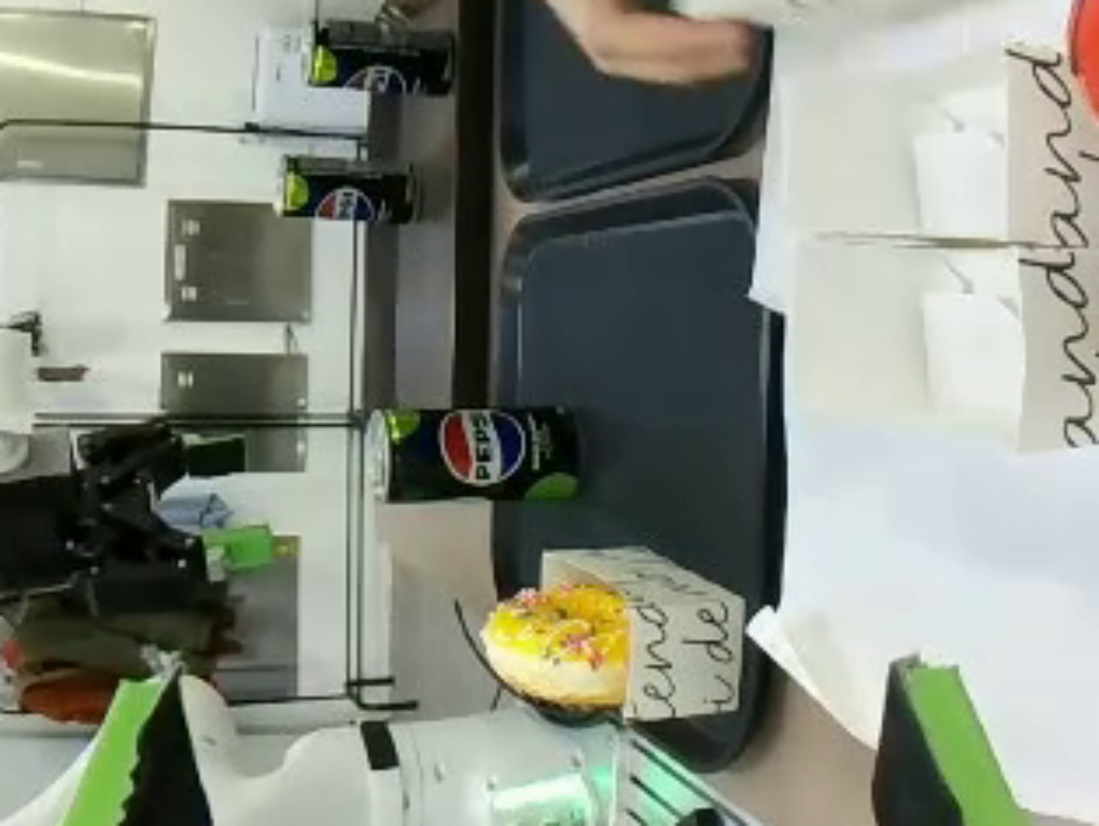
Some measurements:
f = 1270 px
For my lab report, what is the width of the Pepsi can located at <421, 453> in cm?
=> 5 centimetres
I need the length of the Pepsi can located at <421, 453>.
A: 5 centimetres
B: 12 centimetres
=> B: 12 centimetres
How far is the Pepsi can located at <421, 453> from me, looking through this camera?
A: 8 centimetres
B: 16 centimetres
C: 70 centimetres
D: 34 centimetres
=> C: 70 centimetres
